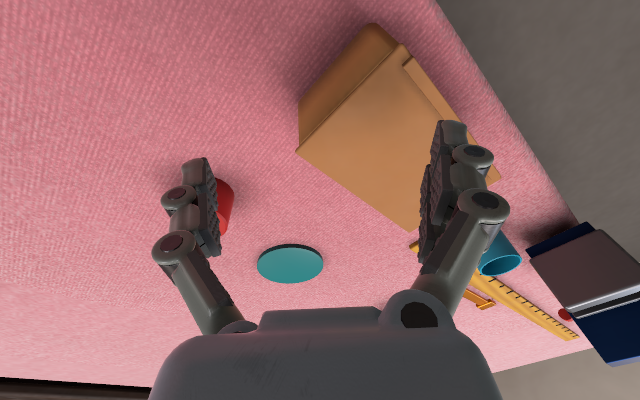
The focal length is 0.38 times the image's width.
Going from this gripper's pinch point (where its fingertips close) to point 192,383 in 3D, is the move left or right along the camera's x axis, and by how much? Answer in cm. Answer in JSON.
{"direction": "left", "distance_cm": 2.3}

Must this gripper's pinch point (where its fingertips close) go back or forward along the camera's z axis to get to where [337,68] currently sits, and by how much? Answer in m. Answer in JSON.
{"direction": "forward", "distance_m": 0.069}

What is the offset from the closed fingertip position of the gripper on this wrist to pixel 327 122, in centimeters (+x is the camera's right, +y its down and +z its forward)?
(0.6, -3.5, 3.9)

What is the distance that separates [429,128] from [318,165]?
0.287ft

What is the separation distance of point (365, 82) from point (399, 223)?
0.151 m

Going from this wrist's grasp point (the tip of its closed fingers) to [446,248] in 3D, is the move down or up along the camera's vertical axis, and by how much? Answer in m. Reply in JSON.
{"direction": "down", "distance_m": 0.033}

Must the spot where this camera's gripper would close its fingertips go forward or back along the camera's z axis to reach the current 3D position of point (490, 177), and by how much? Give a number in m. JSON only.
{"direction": "forward", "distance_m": 0.082}

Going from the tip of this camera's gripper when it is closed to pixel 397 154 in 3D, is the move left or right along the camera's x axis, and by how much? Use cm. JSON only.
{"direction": "right", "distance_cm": 6.2}

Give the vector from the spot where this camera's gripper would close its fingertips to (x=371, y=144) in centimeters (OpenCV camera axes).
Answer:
(4.0, -2.3, 5.4)

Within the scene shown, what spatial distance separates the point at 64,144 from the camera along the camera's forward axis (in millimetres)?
270

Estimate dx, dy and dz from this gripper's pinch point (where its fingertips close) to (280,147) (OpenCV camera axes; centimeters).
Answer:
(-4.4, -3.9, 14.8)

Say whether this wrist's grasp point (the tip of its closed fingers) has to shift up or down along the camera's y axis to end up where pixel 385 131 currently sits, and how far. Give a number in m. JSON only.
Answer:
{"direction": "up", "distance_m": 0.031}

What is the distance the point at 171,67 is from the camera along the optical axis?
0.747 ft

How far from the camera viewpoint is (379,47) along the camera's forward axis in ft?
0.565

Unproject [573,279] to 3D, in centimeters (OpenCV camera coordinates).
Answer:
(35.7, 11.2, 36.6)

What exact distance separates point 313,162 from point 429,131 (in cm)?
9.0

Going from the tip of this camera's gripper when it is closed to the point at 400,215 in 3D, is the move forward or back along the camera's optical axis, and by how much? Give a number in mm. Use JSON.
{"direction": "forward", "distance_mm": 114}

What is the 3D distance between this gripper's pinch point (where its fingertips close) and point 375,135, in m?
0.070

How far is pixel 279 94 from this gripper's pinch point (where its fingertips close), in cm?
14.0

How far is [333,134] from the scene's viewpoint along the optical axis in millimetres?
190
